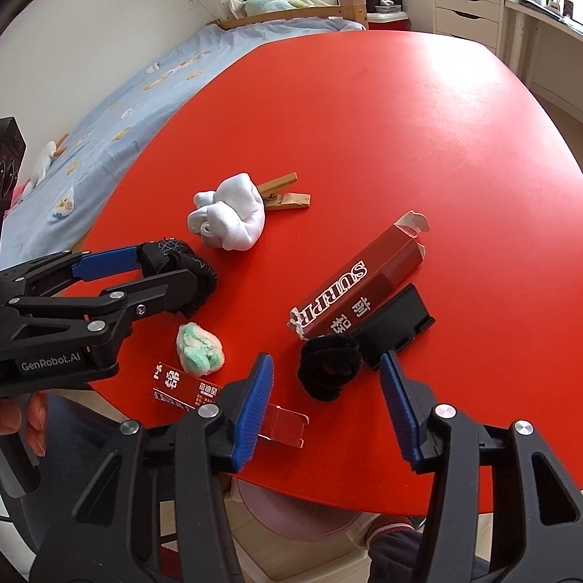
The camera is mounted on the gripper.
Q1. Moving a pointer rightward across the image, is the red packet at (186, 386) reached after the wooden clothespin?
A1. no

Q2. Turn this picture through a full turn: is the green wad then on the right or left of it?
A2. left

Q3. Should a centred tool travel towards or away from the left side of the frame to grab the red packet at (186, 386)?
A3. towards

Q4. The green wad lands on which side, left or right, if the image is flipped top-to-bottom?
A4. left

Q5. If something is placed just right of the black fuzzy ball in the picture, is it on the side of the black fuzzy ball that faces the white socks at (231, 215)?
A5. no

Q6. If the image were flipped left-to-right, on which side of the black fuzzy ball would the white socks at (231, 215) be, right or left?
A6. right

